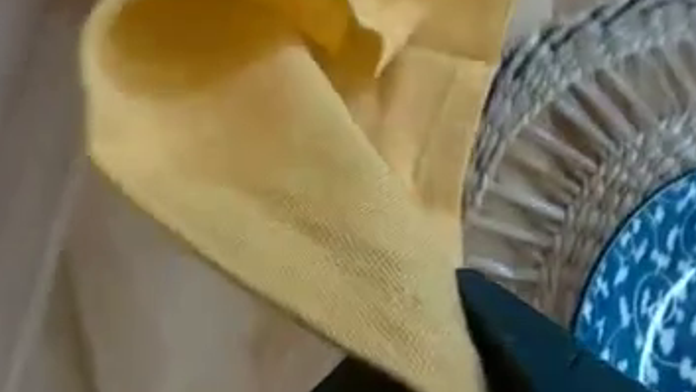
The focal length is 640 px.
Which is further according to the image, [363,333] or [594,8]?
[594,8]

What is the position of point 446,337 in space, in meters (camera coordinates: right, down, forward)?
(0.012, 0.018, 0.079)

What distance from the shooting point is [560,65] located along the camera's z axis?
27.9 centimetres

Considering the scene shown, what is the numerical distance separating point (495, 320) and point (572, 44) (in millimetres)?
234

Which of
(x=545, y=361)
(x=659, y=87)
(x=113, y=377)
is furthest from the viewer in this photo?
(x=659, y=87)

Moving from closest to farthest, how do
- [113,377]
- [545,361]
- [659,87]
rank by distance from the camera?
[545,361] < [113,377] < [659,87]

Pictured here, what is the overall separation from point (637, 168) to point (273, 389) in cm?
17.5

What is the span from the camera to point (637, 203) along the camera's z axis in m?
0.261

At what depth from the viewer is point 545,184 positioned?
26.3 centimetres

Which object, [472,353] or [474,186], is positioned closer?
[472,353]

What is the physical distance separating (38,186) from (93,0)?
8.3cm

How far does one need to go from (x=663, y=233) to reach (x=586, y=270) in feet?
0.108

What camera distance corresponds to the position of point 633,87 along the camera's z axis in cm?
28.0

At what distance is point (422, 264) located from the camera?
0.305 ft

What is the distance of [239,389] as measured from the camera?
22.8cm

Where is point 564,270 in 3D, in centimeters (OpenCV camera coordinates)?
(8.7, 3.0, 25.0)

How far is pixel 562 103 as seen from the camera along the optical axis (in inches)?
10.79

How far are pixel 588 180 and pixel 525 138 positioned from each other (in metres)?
0.032

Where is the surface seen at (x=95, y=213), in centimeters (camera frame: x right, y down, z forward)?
(-9.2, 0.7, 24.6)

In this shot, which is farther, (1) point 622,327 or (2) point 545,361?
(1) point 622,327

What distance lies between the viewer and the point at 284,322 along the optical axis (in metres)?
0.237

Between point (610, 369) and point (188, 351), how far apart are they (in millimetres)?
187

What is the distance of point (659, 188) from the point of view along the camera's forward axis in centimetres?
24.2
